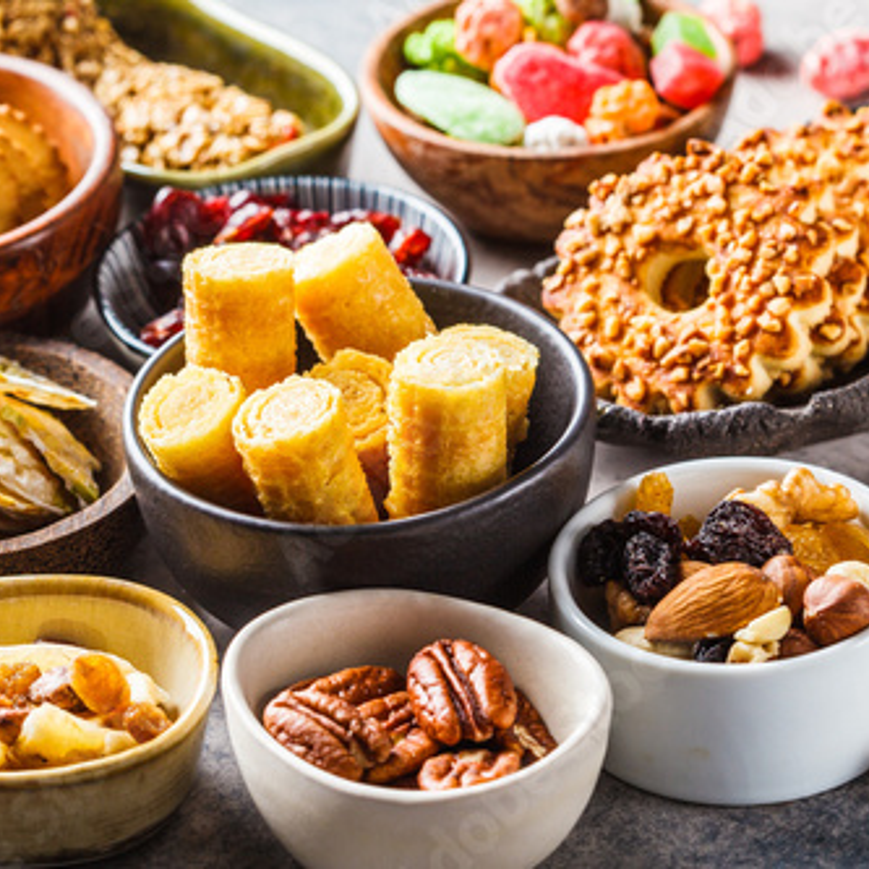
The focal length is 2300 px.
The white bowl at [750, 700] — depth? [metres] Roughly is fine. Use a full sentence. The distance between the lens and the white bowl at [750, 700] is 0.57m.
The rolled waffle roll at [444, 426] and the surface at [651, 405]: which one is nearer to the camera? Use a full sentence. Comparing how far the rolled waffle roll at [444, 426] and the surface at [651, 405] are from the camera, the nearer is the rolled waffle roll at [444, 426].
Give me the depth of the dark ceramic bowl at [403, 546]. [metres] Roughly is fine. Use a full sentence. The distance between the lens and the dark ceramic bowl at [403, 546] is 0.58m.
